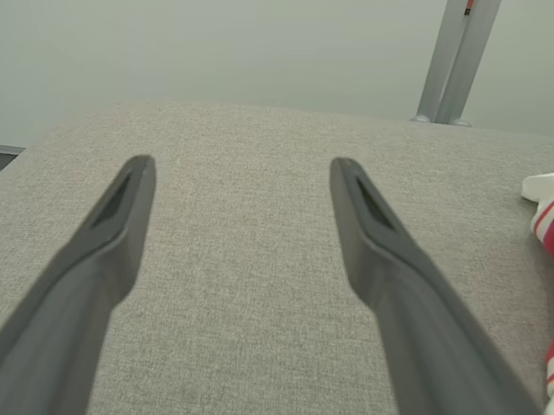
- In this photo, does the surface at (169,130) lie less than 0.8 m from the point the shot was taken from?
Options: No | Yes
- Yes
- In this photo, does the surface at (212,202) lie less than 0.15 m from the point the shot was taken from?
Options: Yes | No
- No
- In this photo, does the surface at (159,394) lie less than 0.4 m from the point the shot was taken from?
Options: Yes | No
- Yes
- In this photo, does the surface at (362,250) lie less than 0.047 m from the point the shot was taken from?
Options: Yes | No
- No
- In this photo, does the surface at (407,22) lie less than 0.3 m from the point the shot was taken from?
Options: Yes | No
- No
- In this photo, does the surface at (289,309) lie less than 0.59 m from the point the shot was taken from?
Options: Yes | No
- Yes
